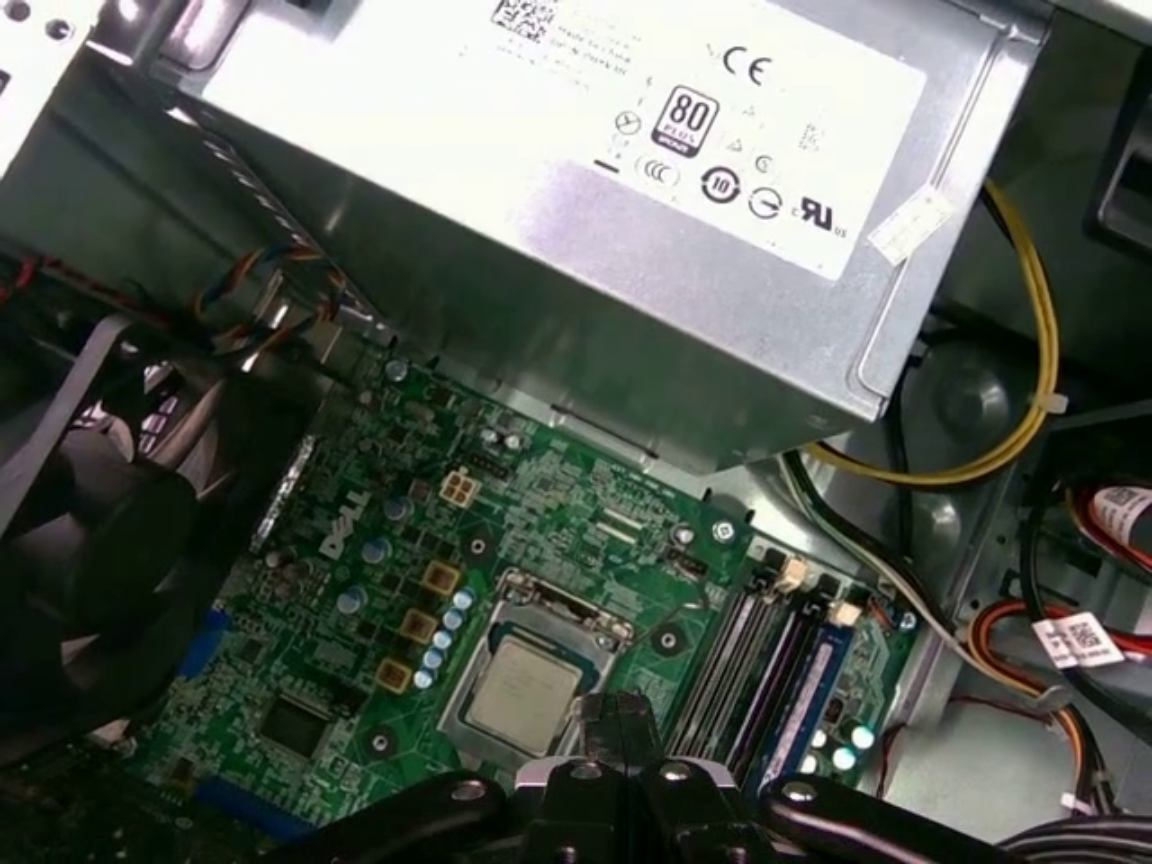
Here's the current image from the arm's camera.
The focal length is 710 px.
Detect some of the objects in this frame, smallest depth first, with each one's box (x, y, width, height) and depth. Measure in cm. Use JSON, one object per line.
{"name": "black cooling fan", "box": [0, 317, 308, 448], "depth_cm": 15.2}
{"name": "silver cpu processor", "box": [437, 569, 197, 203], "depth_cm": 24.5}
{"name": "green motherboard", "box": [126, 344, 788, 482], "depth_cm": 24.8}

